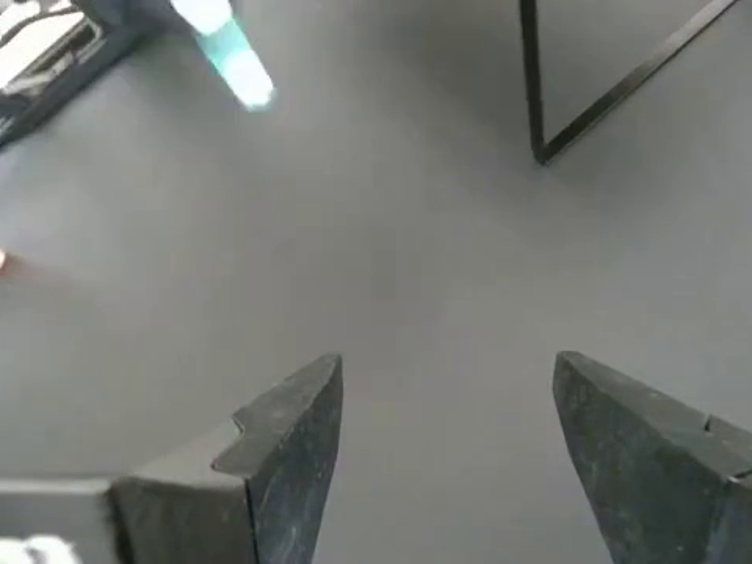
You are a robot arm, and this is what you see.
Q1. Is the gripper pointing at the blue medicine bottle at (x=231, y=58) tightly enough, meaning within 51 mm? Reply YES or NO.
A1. NO

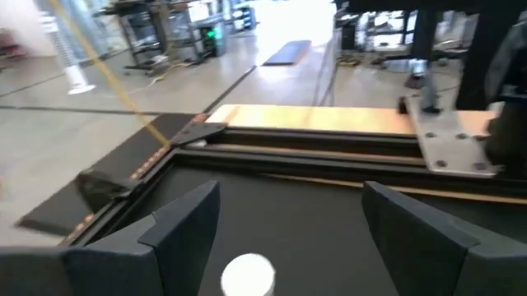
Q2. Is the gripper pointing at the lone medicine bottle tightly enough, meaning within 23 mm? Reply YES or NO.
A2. NO

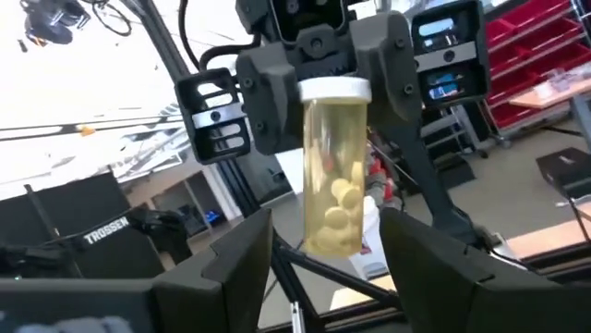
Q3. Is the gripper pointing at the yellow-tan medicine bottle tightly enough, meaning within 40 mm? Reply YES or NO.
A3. YES

